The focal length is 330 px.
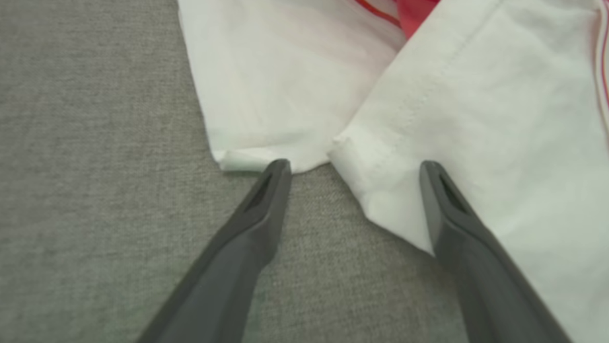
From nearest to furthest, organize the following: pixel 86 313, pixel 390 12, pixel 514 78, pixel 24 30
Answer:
1. pixel 86 313
2. pixel 514 78
3. pixel 24 30
4. pixel 390 12

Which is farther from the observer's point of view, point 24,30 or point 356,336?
point 24,30

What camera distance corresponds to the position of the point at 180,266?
9.2cm

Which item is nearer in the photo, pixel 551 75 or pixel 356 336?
pixel 356 336

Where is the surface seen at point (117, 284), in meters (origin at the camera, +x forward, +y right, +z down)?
(0.088, -0.047, 0.028)

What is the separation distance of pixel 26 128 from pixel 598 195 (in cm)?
19.0

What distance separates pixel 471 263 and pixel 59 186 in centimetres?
11.2

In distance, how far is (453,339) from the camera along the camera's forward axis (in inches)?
3.48

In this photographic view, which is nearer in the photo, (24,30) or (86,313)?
(86,313)

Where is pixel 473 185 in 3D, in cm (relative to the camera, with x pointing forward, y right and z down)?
(9.5, 5.2, 0.4)

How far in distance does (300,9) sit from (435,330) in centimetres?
14.2

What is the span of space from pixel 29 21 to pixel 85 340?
0.409 feet

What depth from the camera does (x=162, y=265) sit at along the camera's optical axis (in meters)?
0.091

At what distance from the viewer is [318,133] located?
0.115 metres

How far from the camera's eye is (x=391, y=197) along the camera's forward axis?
10.3 centimetres

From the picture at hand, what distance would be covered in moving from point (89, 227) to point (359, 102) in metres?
0.095

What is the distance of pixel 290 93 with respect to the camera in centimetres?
12.2

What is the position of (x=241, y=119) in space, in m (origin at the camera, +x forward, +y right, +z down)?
(0.111, -0.021, -0.018)

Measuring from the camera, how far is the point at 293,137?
0.112 meters

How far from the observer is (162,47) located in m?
0.132

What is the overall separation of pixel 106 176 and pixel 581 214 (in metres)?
0.151

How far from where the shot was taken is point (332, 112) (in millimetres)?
121

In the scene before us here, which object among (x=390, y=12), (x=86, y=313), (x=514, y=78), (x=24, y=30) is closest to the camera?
(x=86, y=313)
